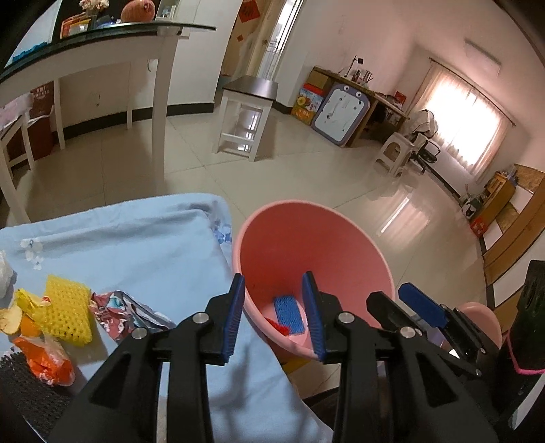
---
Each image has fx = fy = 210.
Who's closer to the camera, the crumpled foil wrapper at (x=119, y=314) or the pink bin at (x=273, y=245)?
The crumpled foil wrapper.
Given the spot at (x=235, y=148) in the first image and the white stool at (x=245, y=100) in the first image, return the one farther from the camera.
The spot at (x=235, y=148) in the first image.
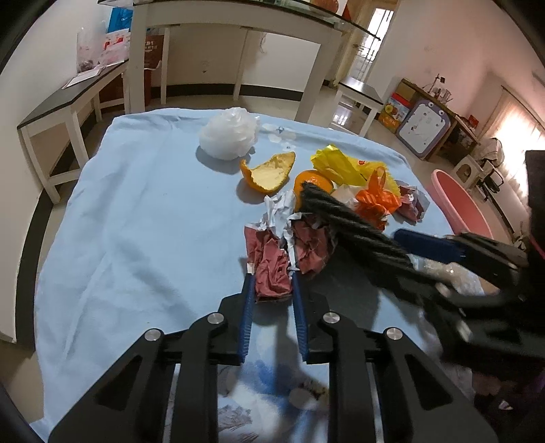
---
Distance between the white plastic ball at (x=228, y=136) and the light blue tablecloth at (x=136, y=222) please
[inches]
4.8 inches.
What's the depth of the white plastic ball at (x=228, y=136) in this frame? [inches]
7.8 inches.
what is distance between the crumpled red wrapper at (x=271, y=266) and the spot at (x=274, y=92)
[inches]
78.2 inches.
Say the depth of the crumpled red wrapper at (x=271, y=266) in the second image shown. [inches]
5.0 inches.
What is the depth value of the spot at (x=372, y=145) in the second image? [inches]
13.0 inches.
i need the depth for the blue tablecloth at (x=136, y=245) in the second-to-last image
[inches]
8.2 inches.
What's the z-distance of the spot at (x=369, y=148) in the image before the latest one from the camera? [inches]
99.7 inches.
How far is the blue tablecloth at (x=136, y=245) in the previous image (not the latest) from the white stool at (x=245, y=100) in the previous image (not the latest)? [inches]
42.9 inches.
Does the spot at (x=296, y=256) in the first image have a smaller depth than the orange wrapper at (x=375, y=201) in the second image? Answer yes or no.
No.
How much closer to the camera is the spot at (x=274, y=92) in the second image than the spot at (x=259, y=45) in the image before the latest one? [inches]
23.2 inches.
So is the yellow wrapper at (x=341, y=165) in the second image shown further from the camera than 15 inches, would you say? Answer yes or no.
No.
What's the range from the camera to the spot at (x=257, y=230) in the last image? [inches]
5.4 inches.
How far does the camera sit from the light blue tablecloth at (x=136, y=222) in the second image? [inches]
5.9 inches.
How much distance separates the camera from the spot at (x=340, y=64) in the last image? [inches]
96.9 inches.
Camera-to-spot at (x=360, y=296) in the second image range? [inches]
6.2 inches.
